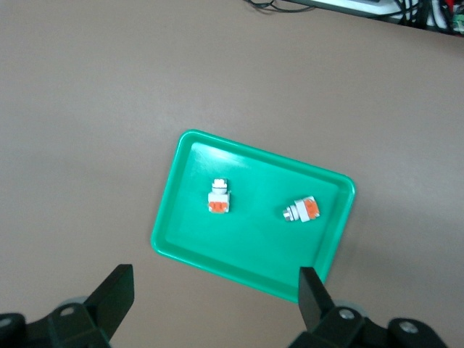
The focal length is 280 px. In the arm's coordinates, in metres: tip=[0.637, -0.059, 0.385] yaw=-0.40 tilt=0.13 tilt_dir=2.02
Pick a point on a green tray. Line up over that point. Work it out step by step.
Green tray: pixel (249, 246)
Going straight down, the gripper lands at: (249, 208)
Gap right in the picture ≈ -0.002 m
Gap up in the picture ≈ -0.075 m
Picture right, in the arm's axes = (cos(yaw), sin(yaw)) = (cos(-0.40), sin(-0.40)) = (0.921, -0.389)
Picture up, in the arm's axes = (-sin(yaw), cos(yaw)) = (0.389, 0.921)
Move = gap right × picture right + gap up × picture up = -0.002 × (0.921, -0.389) + (-0.075) × (0.389, 0.921) = (-0.031, -0.068) m
Goal = tip + move = (0.637, -0.059) + (-0.031, -0.068) = (0.606, -0.127) m
Length of the move = √((-0.031)² + (-0.068)²) = 0.075 m
Lined up before moving (within 0.02 m)? 0.075 ≥ 0.02, so no
